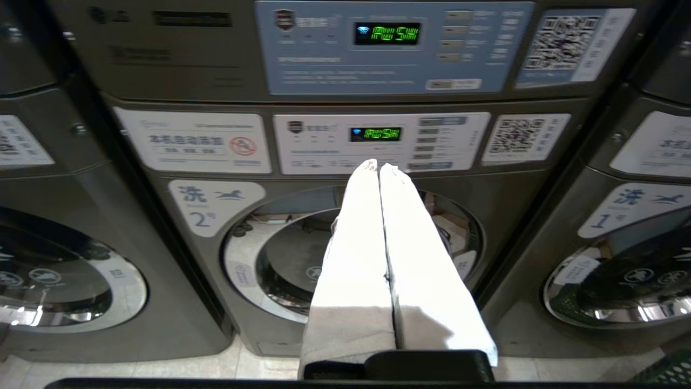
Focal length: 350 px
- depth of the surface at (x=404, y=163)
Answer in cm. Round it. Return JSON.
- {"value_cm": 52}
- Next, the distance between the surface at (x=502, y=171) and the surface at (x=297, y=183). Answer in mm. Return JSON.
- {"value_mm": 320}
